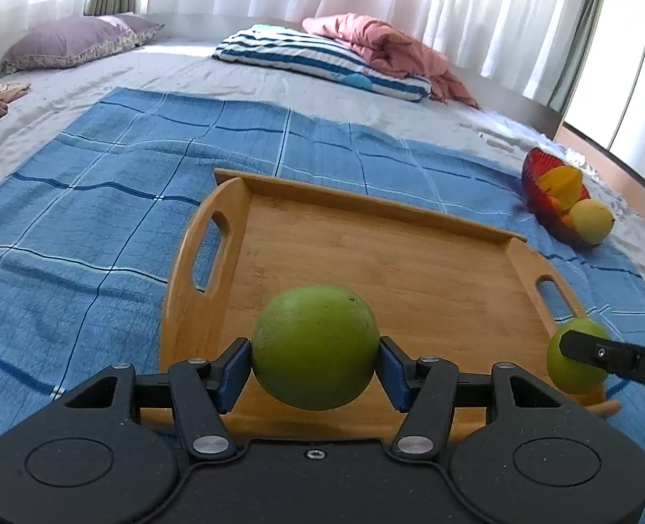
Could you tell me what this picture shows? A black gripper is at a round green fruit over a wooden tray on a bed with a blue blanket, with more fruit, a red bowl and pillows around.
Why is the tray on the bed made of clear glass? It isn't glass; it looks wooden.
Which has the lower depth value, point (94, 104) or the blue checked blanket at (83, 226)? the blue checked blanket at (83, 226)
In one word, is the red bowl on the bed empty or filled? Filled
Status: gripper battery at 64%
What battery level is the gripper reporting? 64%
